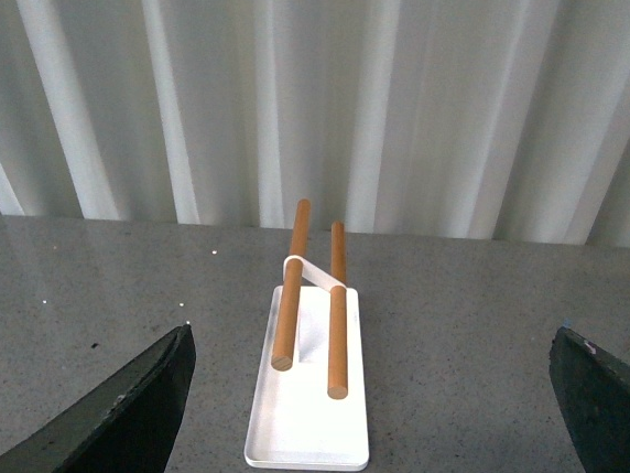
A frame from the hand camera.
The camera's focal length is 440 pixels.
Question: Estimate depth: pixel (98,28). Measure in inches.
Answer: roughly 24 in

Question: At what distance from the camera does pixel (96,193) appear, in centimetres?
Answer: roughly 73 cm

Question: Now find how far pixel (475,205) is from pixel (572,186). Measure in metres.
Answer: roughly 0.15 m

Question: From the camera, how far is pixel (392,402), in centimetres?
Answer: roughly 43 cm

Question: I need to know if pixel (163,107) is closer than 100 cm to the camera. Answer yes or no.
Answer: yes

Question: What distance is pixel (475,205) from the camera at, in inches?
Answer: roughly 27 in

